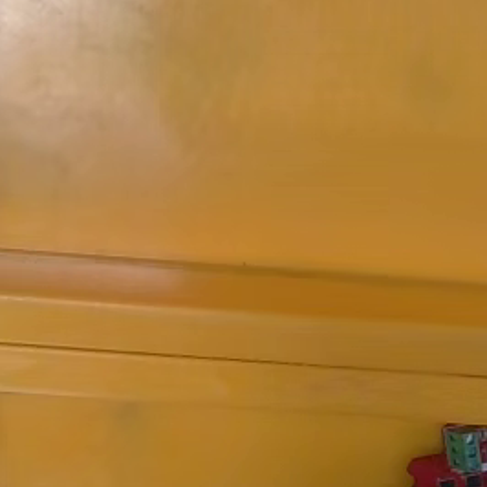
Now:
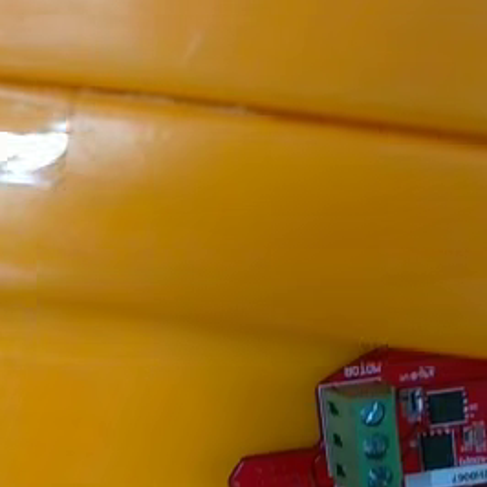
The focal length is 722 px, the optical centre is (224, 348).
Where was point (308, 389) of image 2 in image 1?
[439, 429]
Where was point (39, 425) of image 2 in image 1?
[327, 449]
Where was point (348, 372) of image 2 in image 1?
[455, 424]
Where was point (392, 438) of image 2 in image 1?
[477, 448]
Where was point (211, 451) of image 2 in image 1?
[398, 457]
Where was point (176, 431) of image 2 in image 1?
[384, 449]
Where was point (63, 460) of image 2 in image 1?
[336, 463]
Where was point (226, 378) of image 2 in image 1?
[405, 426]
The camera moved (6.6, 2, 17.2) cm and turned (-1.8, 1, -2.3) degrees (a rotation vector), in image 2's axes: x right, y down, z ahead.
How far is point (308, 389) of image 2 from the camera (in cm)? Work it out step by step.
In image 1: (439, 429)
Lens distortion: small
Without the rotation = (439, 429) rotated by (1.8, -1, 2.3) degrees = (422, 414)
Shift in x = 422 − 308 = 114 px
Pixels from centre = 422 − 224 = 198 px
Depth = (focal length × move right − pixels from centre × move ahead) / shift = (722 × 6.6 − 198 × 17.2) / 114 = (4765.2 − 3405.6) / 114 = 1359.6 / 114 = 11.9 cm
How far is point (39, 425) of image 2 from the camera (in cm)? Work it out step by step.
In image 1: (327, 449)
Lens distortion: small
Without the rotation = (327, 449) rotated by (1.8, -1, 2.3) degrees = (310, 430)
Shift in x = 310 − 39 = 271 px
Pixels from centre = 310 − 224 = 86 px
Depth = (focal length × move right − pixels from centre × move ahead) / shift = (722 × 6.6 − 86 × 17.2) / 271 = (4765.2 − 1479.2) / 271 = 3286 / 271 = 12.1 cm
